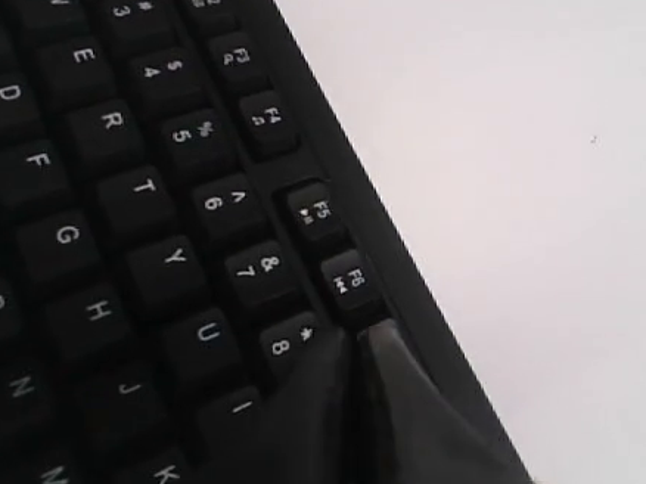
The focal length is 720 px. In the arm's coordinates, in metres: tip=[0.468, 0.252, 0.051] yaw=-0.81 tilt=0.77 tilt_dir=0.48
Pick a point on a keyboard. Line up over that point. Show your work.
Keyboard: at (130, 213)
Going straight down, the gripper lands at: (294, 438)
Error right in the picture ~ -0.040 m
Error up in the picture ~ 0.049 m
Picture right, in the arm's axes = (cos(yaw), sin(yaw)) = (cos(-0.81), sin(-0.81)) = (0.689, -0.724)
Picture up, in the arm's axes = (-sin(yaw), cos(yaw)) = (0.724, 0.689)
Move = error right * picture right + error up * picture up = -0.040 * (0.689, -0.724) + 0.049 * (0.724, 0.689) = (0.008, 0.063) m
New position = tip + move = (0.468, 0.252) + (0.008, 0.063) = (0.476, 0.315) m
Distance to move = sqrt(0.008**2 + 0.063**2) = 0.064 m
Lined up before the move (within 0.02 m)? 0.064 >= 0.02, so no
